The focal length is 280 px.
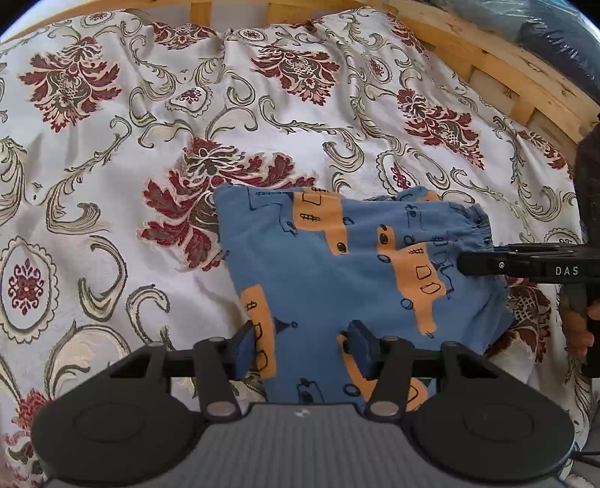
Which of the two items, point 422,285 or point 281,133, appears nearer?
point 422,285

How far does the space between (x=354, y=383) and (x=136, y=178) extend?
0.799ft

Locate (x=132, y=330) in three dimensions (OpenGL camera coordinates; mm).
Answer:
(-107, -45, -148)

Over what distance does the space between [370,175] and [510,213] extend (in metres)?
0.217

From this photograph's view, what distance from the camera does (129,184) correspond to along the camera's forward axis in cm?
21.2

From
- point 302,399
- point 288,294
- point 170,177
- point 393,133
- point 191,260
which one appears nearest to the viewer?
point 302,399

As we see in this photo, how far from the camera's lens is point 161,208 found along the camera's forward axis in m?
0.211

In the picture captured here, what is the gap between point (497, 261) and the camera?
7.12 inches

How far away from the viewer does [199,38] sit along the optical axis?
377 millimetres

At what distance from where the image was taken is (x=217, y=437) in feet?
0.162

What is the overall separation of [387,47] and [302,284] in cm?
55.9

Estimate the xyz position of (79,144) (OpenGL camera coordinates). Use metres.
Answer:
(-0.248, 0.128, -0.215)

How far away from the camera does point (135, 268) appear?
0.574 ft

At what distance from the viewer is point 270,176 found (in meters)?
0.266

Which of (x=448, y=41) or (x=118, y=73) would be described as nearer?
(x=118, y=73)

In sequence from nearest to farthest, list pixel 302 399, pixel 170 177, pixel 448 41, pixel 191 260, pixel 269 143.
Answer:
pixel 302 399, pixel 191 260, pixel 170 177, pixel 269 143, pixel 448 41

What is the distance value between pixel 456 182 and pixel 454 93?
0.305m

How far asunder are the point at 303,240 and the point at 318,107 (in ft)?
0.932

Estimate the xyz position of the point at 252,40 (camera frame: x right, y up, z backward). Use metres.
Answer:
(-0.100, 0.442, -0.430)

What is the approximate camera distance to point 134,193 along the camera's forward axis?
20.8 cm

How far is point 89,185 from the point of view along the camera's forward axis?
0.661 feet

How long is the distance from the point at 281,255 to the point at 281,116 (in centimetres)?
25.5
